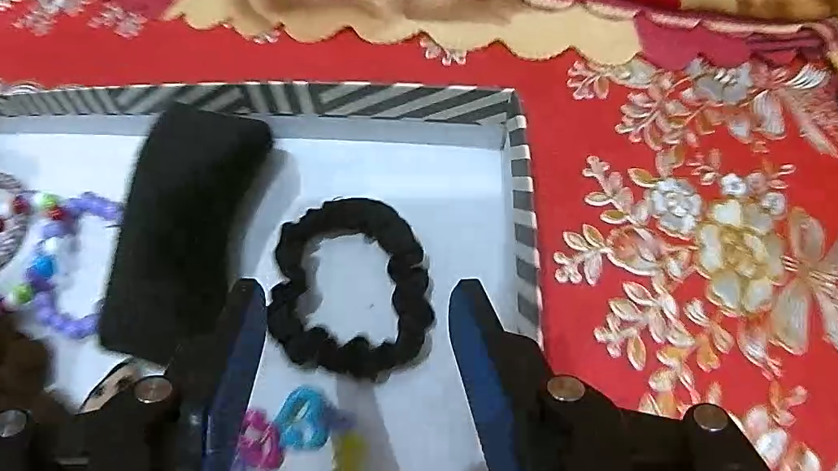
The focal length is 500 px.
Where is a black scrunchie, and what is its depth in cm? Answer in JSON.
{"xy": [310, 347], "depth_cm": 16.5}
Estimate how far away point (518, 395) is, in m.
0.076
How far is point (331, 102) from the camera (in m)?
0.199
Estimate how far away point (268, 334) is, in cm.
17.7
